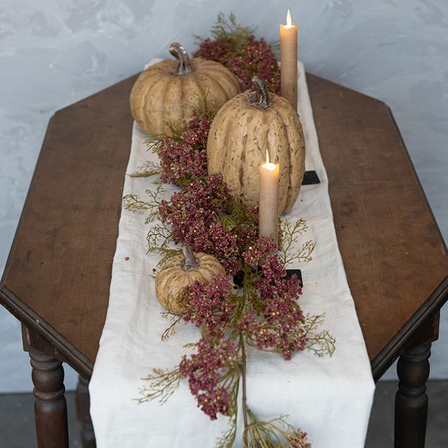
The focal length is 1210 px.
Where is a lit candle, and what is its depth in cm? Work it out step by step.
Pixel: (289, 61)
Endpoints: (287, 10), (295, 110)
Size in pixels = √((295 - 287)² + (110 - 10)²) = 100 px
True size ≈ 19.7 cm
Depth = focal length · true size / size in pixels = 1210 · 19.7 / 100 = 238.4 cm
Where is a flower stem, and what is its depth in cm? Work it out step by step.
Pixel: (243, 380)
Endpoints: (240, 333), (245, 428)
Size in pixels = √((245 - 240)² + (428 - 333)²) = 95 px
True size ≈ 14.6 cm
Depth = focal length · true size / size in pixels = 1210 · 14.6 / 95 = 186.0 cm
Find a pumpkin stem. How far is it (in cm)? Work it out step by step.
Pixel: (259, 94)
Endpoints: (257, 76), (261, 108)
Size in pixels = √((261 - 257)² + (108 - 76)²) = 32 px
True size ≈ 5.8 cm
Depth = focal length · true size / size in pixels = 1210 · 5.8 / 32 = 219.3 cm
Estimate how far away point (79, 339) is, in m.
1.965
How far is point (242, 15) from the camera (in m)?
2.836
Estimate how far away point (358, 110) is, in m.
2.672
